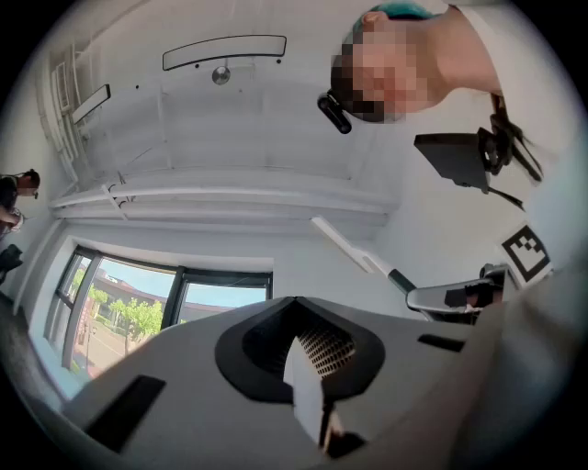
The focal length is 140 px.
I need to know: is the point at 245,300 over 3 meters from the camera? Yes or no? No
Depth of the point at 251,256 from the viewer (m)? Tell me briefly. Looks like 1.03 meters.
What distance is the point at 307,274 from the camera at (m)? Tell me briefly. 1.00 meters from the camera.
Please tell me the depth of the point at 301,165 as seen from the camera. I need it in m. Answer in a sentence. I'd estimate 1.77 meters.
